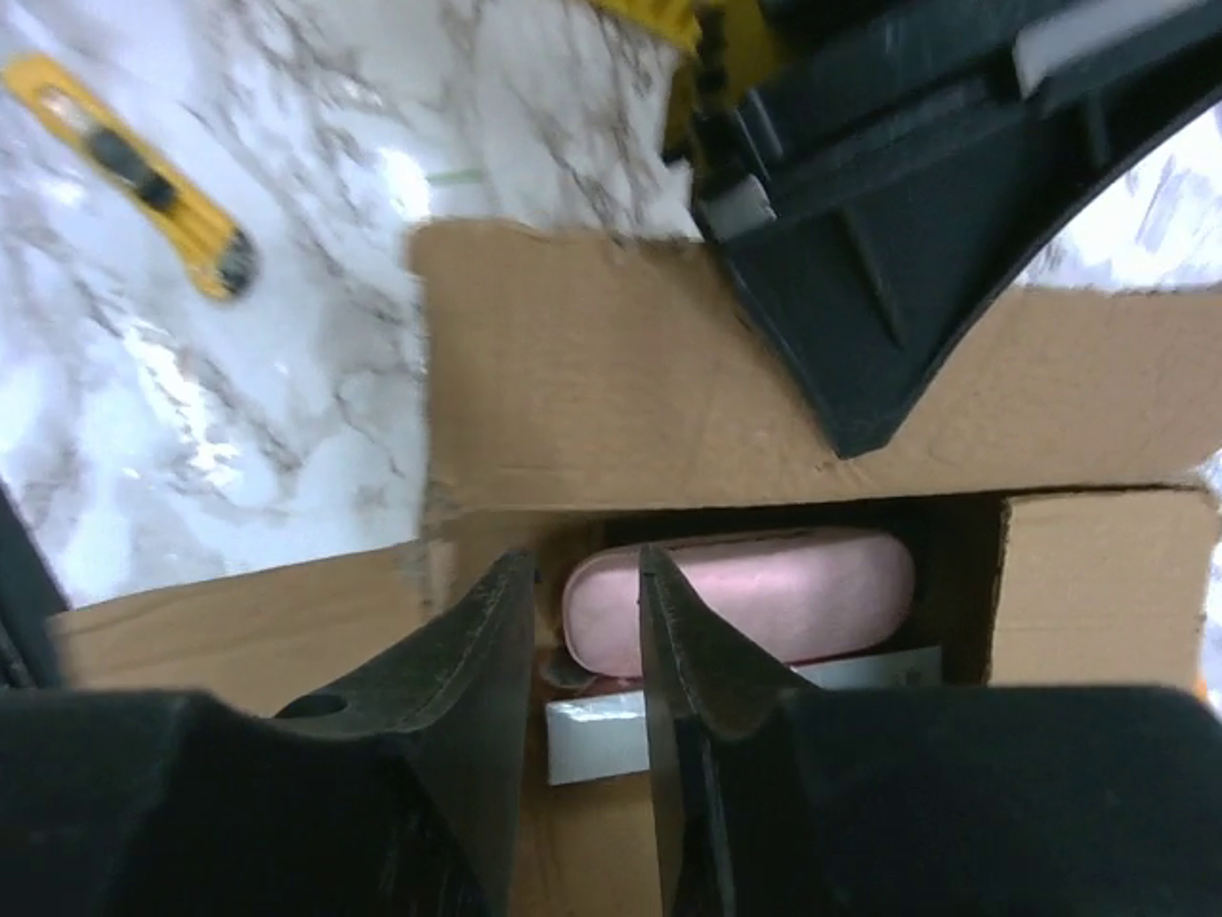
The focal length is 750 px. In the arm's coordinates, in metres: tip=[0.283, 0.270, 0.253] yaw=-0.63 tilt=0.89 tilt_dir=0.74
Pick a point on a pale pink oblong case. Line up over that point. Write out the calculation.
Pale pink oblong case: pixel (816, 593)
Spot straight below the gripper: (490, 498)
Gap right in the image ≈ 0.122 m
Gap up in the image ≈ -0.036 m
Image right, in the arm's axes = (cos(yaw), sin(yaw)) = (cos(-0.63), sin(-0.63)) = (0.808, -0.589)
Image up, in the arm's axes = (-sin(yaw), cos(yaw)) = (0.589, 0.808)
Move = gap right * image right + gap up * image up = 0.122 * (0.808, -0.589) + (-0.036) * (0.589, 0.808) = (0.077, -0.101) m
Target = tip + move = (0.283, 0.270) + (0.077, -0.101) = (0.360, 0.169) m
Length of the move = sqrt(0.077^2 + (-0.101)^2) = 0.127 m
Lined up already (within 0.02 m)? 0.127 >= 0.02, so no
